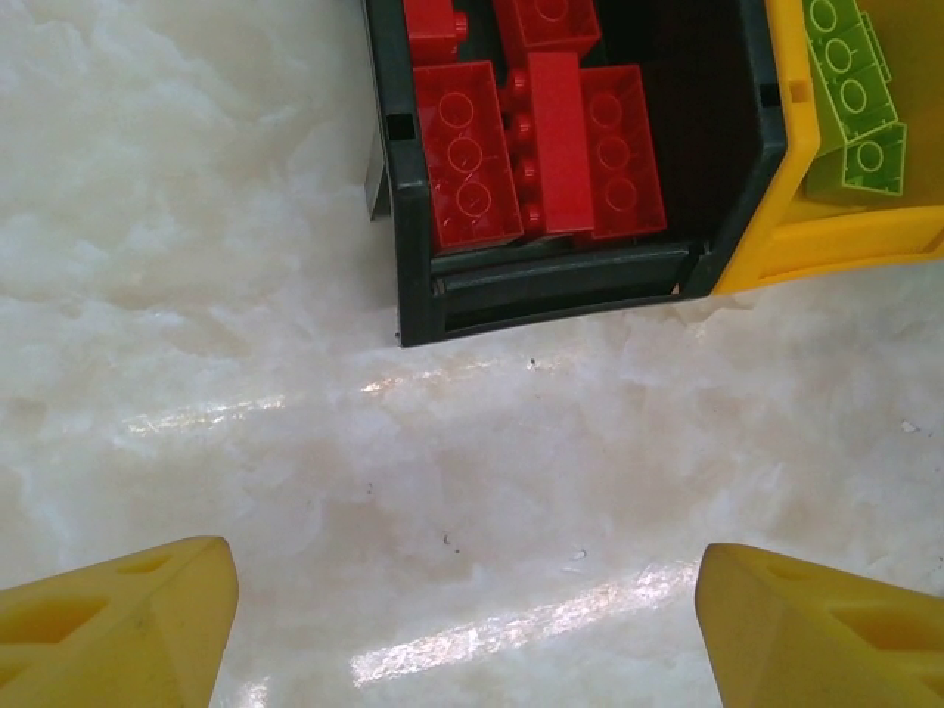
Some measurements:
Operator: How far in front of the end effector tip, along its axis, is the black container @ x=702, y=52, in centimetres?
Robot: 14.6
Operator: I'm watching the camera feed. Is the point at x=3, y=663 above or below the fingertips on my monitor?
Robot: below
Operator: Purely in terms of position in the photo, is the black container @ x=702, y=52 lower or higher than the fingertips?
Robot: higher
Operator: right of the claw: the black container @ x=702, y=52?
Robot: yes
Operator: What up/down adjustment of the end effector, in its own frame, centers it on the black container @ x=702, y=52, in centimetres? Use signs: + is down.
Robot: -8.0
